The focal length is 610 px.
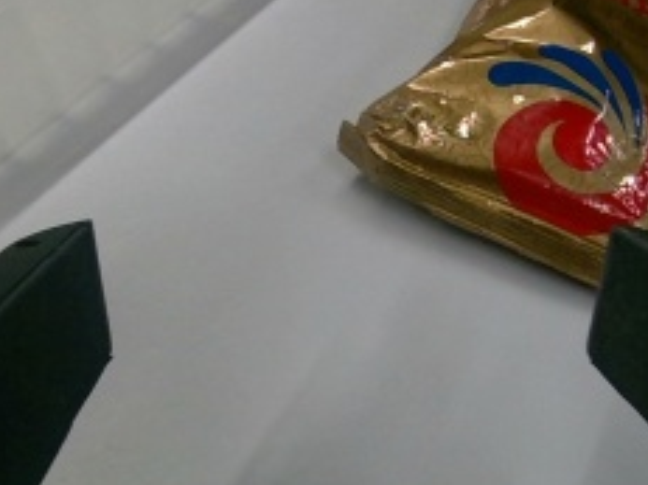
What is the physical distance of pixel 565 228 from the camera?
0.17 metres

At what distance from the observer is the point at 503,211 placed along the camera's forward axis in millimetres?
172

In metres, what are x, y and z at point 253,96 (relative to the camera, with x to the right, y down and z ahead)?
(-0.026, -0.054, 0.228)

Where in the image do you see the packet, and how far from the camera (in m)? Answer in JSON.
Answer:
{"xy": [568, 102], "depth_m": 0.178}

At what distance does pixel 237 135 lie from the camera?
0.21m

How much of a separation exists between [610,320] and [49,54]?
7.50 inches

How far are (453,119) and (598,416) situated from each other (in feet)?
0.29

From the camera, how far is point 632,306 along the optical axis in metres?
0.09

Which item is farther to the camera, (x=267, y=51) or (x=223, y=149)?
(x=267, y=51)

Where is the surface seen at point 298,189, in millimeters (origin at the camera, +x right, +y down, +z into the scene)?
(-8, -17, 199)

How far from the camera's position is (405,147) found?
6.97 inches

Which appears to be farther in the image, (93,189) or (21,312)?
(93,189)

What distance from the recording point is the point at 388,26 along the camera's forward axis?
0.827ft

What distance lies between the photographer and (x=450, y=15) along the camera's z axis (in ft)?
0.84

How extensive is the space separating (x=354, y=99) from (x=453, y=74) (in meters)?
0.05

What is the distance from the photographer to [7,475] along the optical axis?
2.76 inches

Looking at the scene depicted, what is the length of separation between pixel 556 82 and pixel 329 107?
7.8 cm

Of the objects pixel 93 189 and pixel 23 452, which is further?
pixel 93 189
